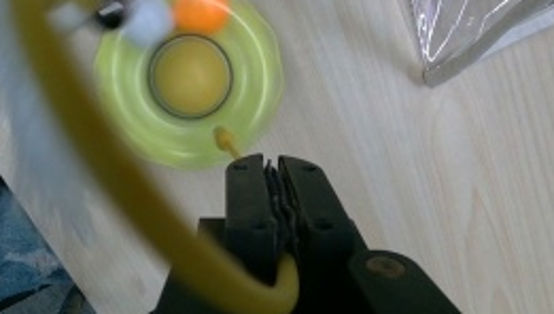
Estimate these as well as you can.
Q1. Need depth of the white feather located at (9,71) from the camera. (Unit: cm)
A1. ~22.9 cm

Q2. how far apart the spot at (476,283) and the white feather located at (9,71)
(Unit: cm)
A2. ~33.6 cm

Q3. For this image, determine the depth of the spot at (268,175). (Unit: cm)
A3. ~11.5 cm

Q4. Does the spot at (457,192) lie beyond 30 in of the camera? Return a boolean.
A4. False

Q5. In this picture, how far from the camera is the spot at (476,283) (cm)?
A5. ~34.8 cm

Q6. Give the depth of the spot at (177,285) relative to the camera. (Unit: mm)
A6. ~69 mm

